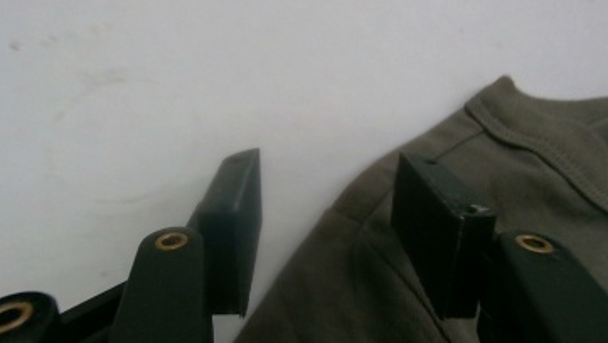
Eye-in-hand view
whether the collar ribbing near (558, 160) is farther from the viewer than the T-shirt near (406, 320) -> yes
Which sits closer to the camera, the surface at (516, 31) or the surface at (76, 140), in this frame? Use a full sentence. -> Comparing the surface at (516, 31) with the surface at (76, 140), the nearer to the camera is the surface at (76, 140).
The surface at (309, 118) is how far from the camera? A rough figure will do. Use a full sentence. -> In this image, the depth of the surface at (309, 118) is roughly 0.14 m.
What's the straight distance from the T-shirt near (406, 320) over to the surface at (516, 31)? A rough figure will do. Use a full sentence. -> The direct distance between the T-shirt near (406, 320) and the surface at (516, 31) works out to 0.15 m.
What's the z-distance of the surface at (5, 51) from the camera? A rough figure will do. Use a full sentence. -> In this image, the depth of the surface at (5, 51) is roughly 0.13 m.
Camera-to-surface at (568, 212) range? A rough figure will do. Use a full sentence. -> The distance from the camera to the surface at (568, 212) comes out to 0.11 m.
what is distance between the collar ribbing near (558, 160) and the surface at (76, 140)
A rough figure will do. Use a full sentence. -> The collar ribbing near (558, 160) and the surface at (76, 140) sit about 0.16 m from each other.
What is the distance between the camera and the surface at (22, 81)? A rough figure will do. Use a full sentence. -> Looking through the camera, the surface at (22, 81) is about 0.13 m away.
